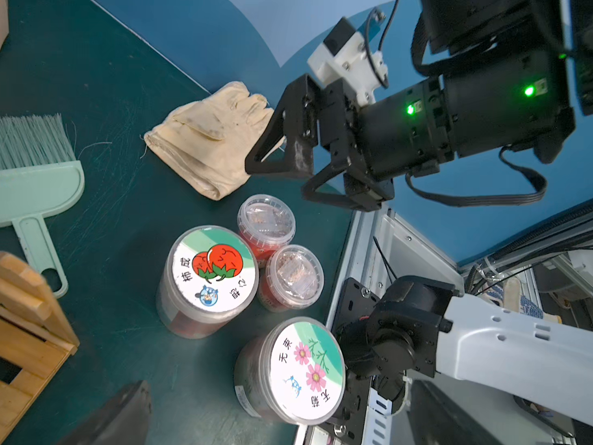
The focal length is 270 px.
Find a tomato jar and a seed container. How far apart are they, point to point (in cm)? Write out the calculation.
Tomato jar: at (214, 271), depth: about 24.0 cm
Seed container: at (265, 221), depth: about 31.2 cm
Difference in the image plane: about 6.0 cm
Depth difference = 31.2 - 24.0 = 7.2 cm
Distance = sqrt(difference in the image plane^2 + depth difference^2) = sqrt(6.0^2 + 7.2^2) = 9.4 cm
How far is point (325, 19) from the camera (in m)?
0.39
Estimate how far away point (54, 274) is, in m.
0.25
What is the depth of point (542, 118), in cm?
15.5
